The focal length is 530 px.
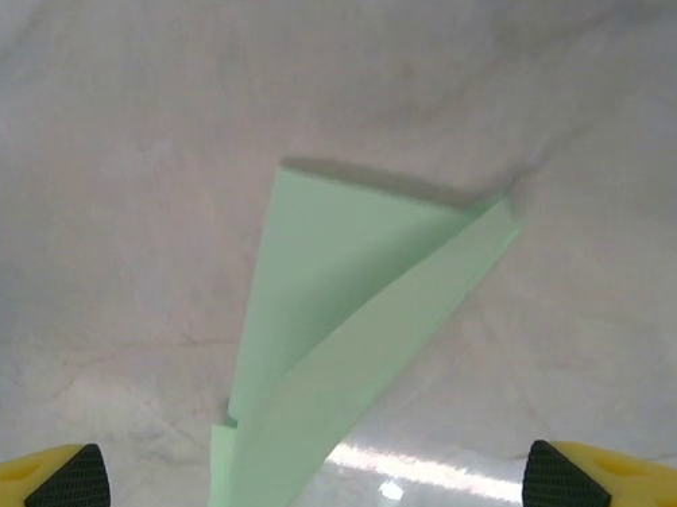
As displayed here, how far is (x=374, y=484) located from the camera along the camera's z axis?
0.19 meters

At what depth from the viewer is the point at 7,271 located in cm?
24.5

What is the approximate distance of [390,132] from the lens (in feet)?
0.56

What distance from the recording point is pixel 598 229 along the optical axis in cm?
15.3

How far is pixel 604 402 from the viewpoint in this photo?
0.516 ft

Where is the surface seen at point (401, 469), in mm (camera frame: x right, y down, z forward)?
(22, 75, 183)

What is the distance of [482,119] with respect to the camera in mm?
161

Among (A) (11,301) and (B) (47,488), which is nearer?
(B) (47,488)

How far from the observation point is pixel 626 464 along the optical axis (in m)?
0.08

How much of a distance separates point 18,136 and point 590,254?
236 mm

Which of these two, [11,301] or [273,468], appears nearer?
[273,468]

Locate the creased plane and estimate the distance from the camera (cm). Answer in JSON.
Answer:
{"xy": [340, 336], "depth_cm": 18.6}

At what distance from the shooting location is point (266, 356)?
0.20 meters

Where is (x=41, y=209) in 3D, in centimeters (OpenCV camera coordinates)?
(-13.5, -2.0, 23.2)

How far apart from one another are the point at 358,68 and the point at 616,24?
73 mm

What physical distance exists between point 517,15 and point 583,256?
0.07 meters

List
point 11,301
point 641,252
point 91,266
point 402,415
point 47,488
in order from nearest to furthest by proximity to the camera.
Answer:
point 47,488, point 641,252, point 402,415, point 91,266, point 11,301

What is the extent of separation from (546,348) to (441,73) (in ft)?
0.29
